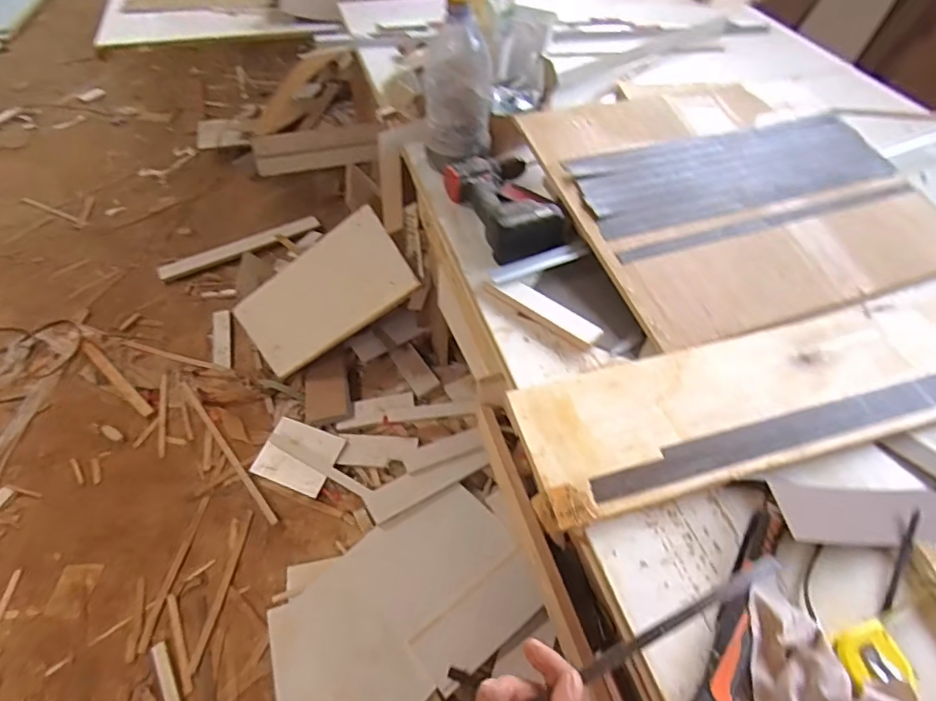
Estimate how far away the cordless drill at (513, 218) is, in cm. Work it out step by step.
Edges: (472, 157), (541, 253)
Actual size ≈ 19.6 cm
Size in the image = sqrt((541 - 472)^2 + (253 - 157)^2) = 118 px
Focal length ≈ 530 px
Distance = focal length * actual size / size in the image = 530 * 19.6 / 118 = 88.0 cm
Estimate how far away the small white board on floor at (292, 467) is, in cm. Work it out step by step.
Edges: (268, 437), (334, 465)
Actual size ≈ 19.9 cm
Size in the image = sqrt((334 - 268)^2 + (465 - 437)^2) = 72 px
Distance = focal length * actual size / size in the image = 530 * 19.9 / 72 = 146.5 cm
